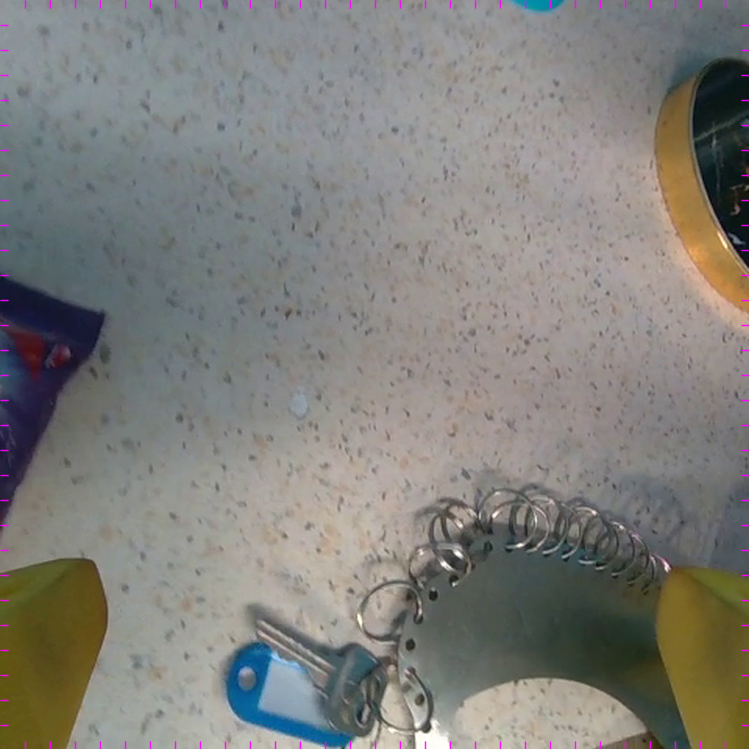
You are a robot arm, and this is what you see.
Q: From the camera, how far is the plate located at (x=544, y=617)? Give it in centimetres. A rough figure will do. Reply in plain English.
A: From where the picture was taken, the plate located at (x=544, y=617) is about 24 cm away.
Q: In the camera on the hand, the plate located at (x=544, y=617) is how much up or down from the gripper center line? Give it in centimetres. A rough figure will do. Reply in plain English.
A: To bring the jaws onto the plate located at (x=544, y=617) vertically in the wrist view, the gripper should travel 12 cm down.
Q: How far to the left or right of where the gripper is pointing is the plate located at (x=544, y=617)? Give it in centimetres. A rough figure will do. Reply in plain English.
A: The left/right displacement of the plate located at (x=544, y=617) relative to the tool tip is 7 cm right.
